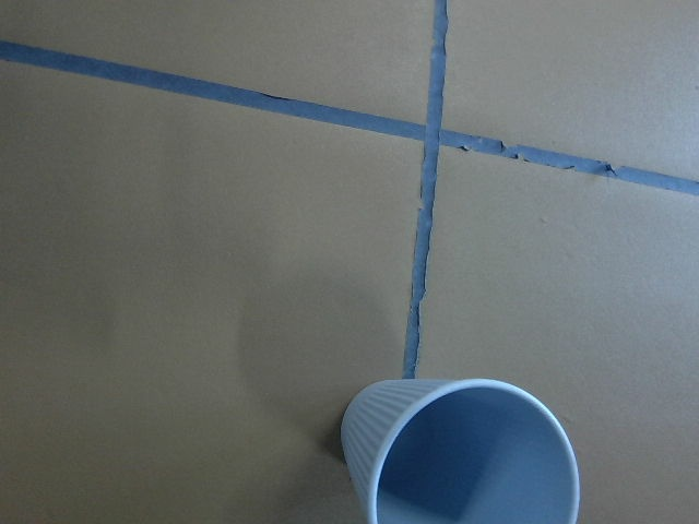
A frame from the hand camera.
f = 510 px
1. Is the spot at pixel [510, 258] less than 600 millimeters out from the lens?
Yes
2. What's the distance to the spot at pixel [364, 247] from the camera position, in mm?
295 millimeters
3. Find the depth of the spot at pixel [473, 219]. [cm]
31.3 centimeters
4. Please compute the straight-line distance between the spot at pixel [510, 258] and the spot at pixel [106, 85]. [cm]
25.1 centimeters
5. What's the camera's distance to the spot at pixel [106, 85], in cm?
26.9 centimeters
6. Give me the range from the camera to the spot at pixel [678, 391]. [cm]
33.8 centimeters
